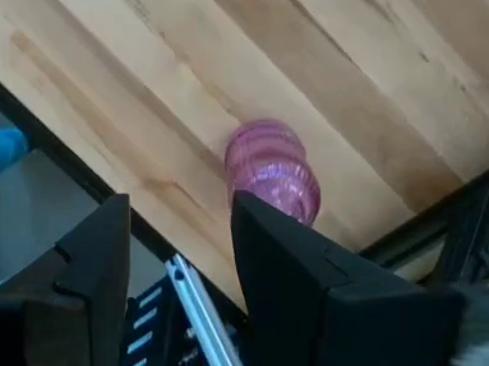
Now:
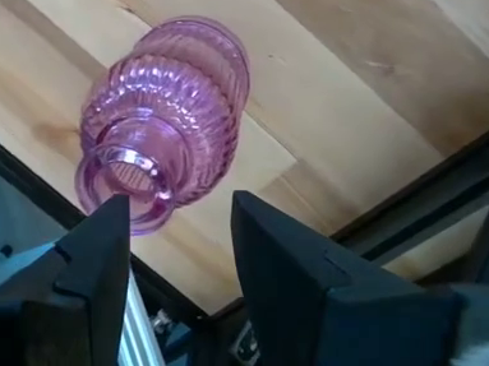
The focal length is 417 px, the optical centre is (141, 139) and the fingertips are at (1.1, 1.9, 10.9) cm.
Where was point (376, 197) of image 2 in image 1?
[372, 236]
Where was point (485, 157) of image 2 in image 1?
[440, 216]
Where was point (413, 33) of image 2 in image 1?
[400, 141]
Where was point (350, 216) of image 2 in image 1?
[355, 249]
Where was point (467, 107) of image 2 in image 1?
[429, 186]
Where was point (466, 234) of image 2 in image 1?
[428, 263]
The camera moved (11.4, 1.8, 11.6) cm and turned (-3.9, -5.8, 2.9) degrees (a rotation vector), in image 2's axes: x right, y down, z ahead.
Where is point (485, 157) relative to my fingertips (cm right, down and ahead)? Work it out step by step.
Match in image 1: (440, 216)
Lens distortion: small
Without the rotation = (440, 216) rotated by (3.9, 5.8, -2.9) degrees = (509, 175)
Disparity in x = 509 - 485 = 24 px
Pixels from centre = 509 - 141 = 368 px
Depth = (focal length × move right - pixels from centre × move ahead) / disparity = (417 × 11.4 - 368 × 11.6) / 24 = (4753.8 - 4268.8) / 24 = 485 / 24 = 20.2 cm
Right of the camera ≈ 16.9 cm
Down from the camera ≈ 0.9 cm
From the fingertips = (right, down, depth) - fingertips = (16.9, 0.9, 20.2) - (1.1, 1.9, 10.9) = (15.8, -1.0, 9.3) cm
Between the fingers? no
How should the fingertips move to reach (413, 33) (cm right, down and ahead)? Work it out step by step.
Match in image 1: (400, 141)
Lens distortion: small
Without the rotation = (400, 141) rotated by (3.9, 5.8, -2.9) degrees = (463, 96)
Disparity in y = 96 - 33 = 63 px
Pixels from centre = 96 - 139 = -43 px
Depth = (focal length × move down - pixels from centre × move ahead) / disparity = (417 × 1.8 - (-43) × 11.6) / 63 = (750.6 - (-498.8)) / 63 = 1249.4 / 63 = 19.8 cm
Right of the camera = (x - centre x) × depth / focal length = (413 - 141) × 19.8 / 417 = 12.9 cm
Down from the camera = (y - centre y) × depth / focal length = (33 - 139) × 19.8 / 417 = -5.0 cm
From the fingertips = (right, down, depth) - fingertips = (12.9, -5.0, 19.8) - (1.1, 1.9, 10.9) = (11.8, -6.9, 8.9) cm
Between the fingers? no
